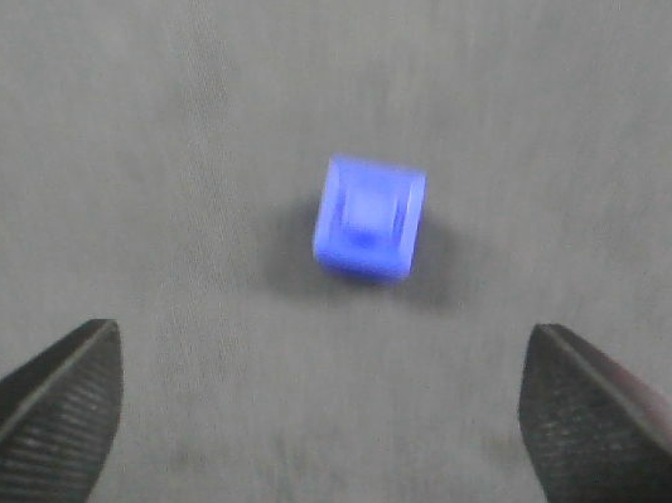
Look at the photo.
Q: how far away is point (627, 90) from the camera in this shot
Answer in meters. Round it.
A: 0.37 meters
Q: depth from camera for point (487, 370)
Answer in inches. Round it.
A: 14 inches
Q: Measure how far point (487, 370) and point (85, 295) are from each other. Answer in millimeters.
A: 230 millimeters
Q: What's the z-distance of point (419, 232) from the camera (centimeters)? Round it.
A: 36 centimeters
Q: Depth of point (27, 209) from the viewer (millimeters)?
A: 372 millimeters
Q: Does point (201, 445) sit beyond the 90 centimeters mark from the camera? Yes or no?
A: No
